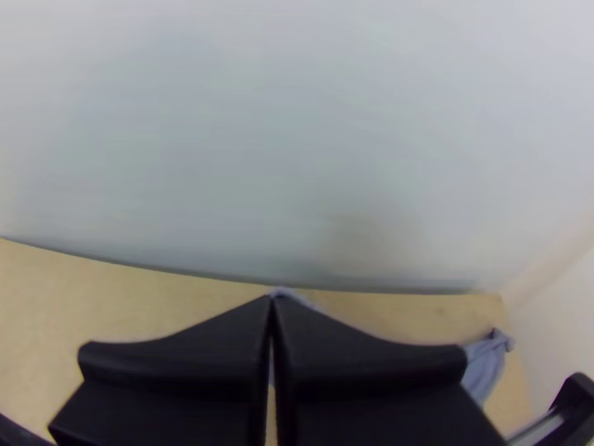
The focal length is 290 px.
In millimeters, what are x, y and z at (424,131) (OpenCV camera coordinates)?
(145, -102, 288)

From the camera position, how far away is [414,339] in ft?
1.456

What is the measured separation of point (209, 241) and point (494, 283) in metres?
0.857

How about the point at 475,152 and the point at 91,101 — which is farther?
the point at 475,152

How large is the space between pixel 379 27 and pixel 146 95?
0.693ft

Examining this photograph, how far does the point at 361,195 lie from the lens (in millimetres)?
351

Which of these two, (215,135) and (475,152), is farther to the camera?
(475,152)

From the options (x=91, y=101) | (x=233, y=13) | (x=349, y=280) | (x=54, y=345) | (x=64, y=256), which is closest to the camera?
(x=233, y=13)

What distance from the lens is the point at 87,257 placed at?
344 millimetres

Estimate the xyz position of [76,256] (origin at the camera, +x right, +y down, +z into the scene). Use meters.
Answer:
(-0.335, 0.050, 0.338)

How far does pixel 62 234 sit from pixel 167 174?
0.205 m

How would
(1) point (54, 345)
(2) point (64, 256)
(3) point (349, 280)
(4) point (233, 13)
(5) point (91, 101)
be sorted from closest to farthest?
(4) point (233, 13)
(5) point (91, 101)
(1) point (54, 345)
(2) point (64, 256)
(3) point (349, 280)

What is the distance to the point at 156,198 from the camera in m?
0.297

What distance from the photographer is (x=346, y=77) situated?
23.1 cm

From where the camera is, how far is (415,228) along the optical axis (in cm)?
42.3

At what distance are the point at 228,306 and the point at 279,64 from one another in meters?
0.305

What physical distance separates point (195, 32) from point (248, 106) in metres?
0.084

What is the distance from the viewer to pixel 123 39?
162mm

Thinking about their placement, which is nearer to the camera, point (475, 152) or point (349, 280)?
point (475, 152)

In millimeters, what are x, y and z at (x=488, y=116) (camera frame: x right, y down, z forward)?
(241, -131, 277)

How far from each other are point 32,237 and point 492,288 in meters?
1.179

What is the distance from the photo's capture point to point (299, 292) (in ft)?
1.407

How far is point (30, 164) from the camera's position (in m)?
0.213
